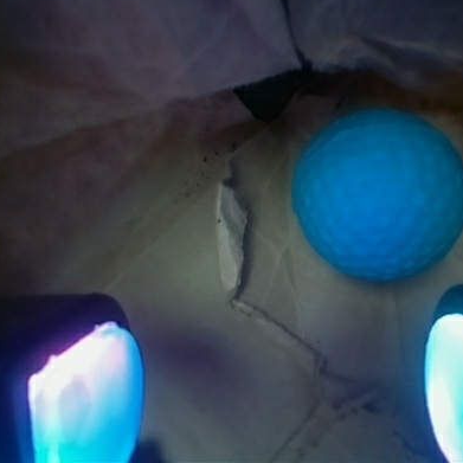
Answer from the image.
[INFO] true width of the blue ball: 0.038 meters.
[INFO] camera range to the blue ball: 0.078 meters.
